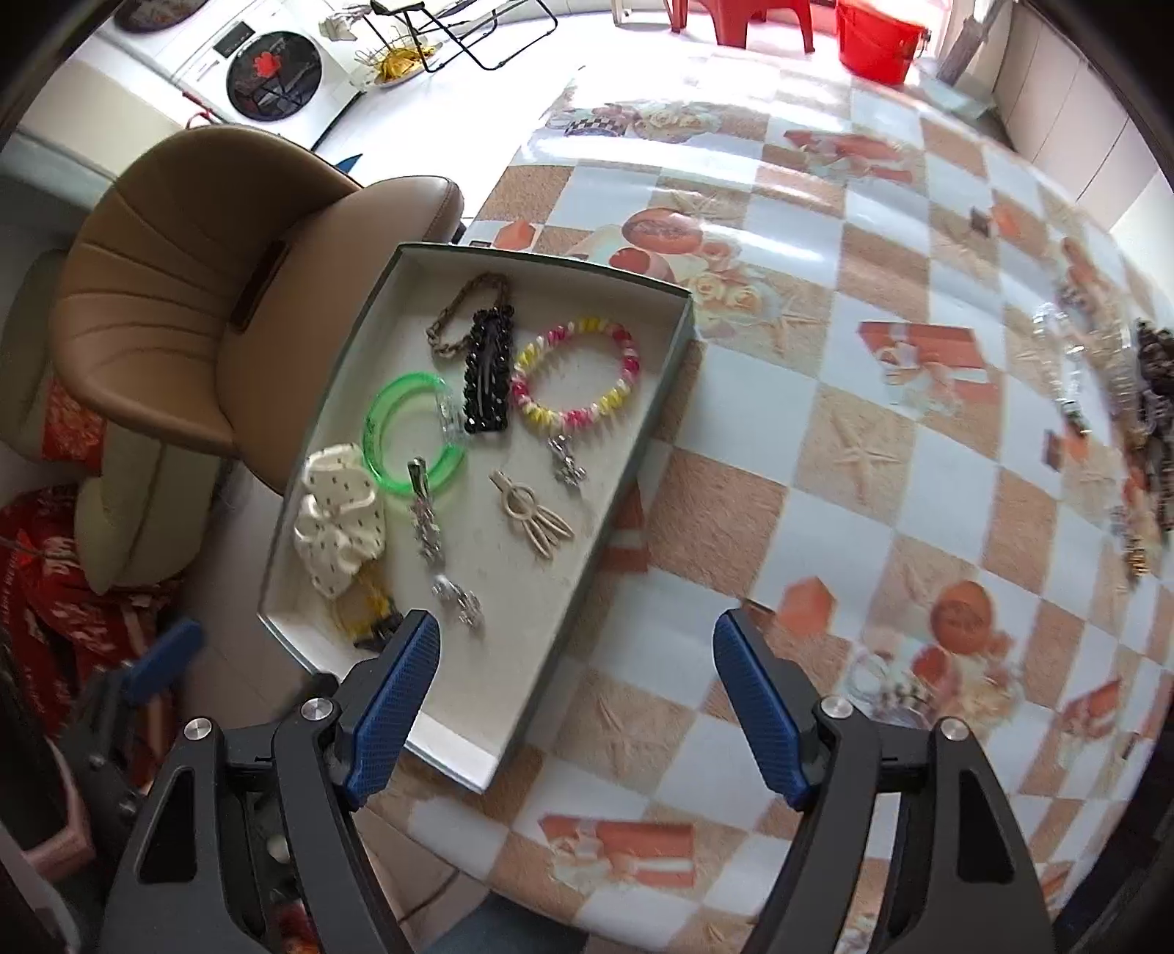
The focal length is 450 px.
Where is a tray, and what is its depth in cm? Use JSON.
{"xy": [478, 704], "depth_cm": 24.8}
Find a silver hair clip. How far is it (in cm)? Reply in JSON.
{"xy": [569, 472], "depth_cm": 24.3}
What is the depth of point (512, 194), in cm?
28.6
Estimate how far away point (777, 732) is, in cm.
7.4
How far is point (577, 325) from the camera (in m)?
0.246
